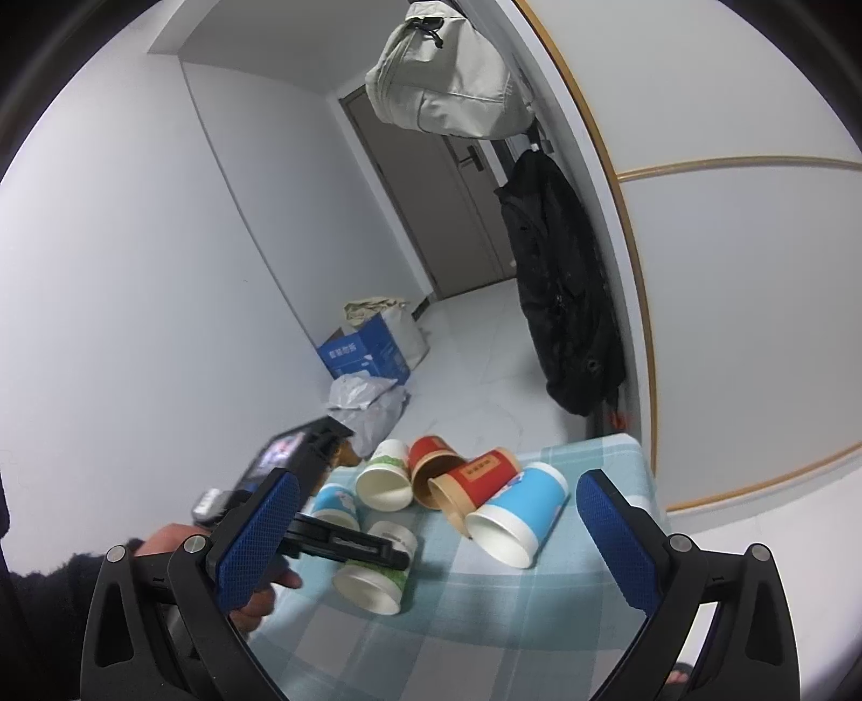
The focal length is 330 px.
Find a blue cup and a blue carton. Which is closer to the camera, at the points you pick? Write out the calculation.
Blue cup: pixel (510, 527), depth ≈ 23.4 cm
Blue carton: pixel (369, 349), depth ≈ 151.3 cm
Comparison: 23.4 < 151.3
Closer: blue cup
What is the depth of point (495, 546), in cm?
28.2
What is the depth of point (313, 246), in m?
1.682
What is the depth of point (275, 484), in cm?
9.0
